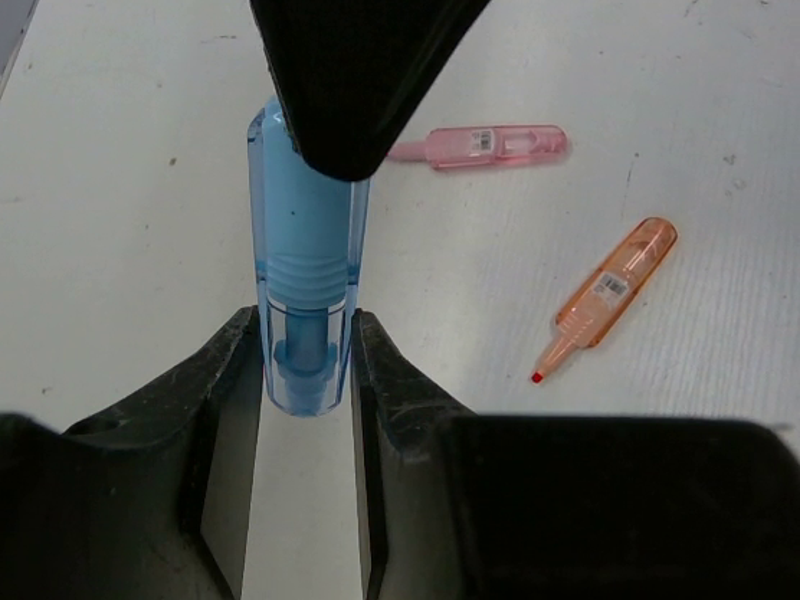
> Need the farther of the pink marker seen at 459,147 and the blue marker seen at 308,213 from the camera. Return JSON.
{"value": "pink marker"}
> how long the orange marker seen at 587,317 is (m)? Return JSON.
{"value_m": 0.117}
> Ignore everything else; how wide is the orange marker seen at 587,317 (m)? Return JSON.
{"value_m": 0.026}
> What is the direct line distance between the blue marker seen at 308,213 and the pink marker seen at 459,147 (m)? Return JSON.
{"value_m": 0.264}
